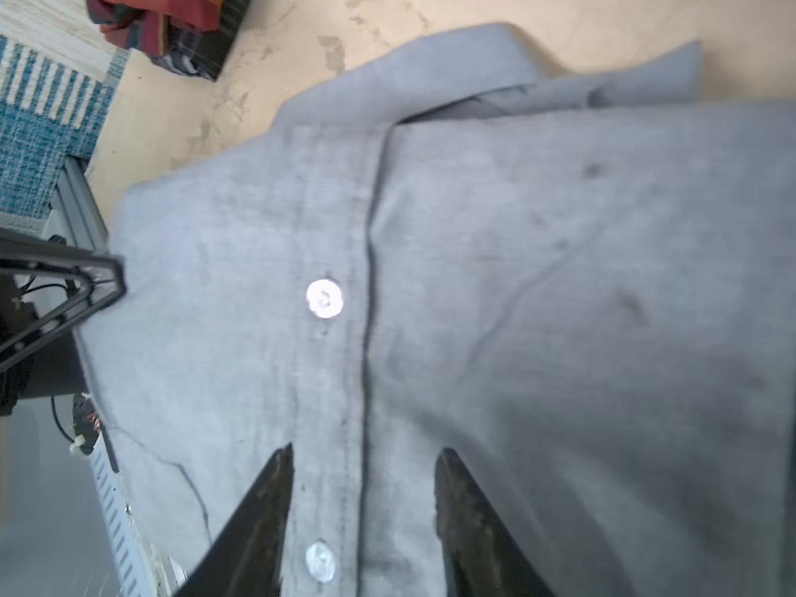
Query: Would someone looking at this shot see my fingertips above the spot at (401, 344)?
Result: no
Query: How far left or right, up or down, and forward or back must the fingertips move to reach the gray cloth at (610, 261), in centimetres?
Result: right by 6.8, up by 4.2, forward by 2.8
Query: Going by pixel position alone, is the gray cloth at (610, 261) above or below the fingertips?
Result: above
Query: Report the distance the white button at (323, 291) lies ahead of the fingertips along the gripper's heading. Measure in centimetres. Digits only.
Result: 5.1
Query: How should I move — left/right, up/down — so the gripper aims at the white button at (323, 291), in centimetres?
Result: left by 1.3, up by 2.1
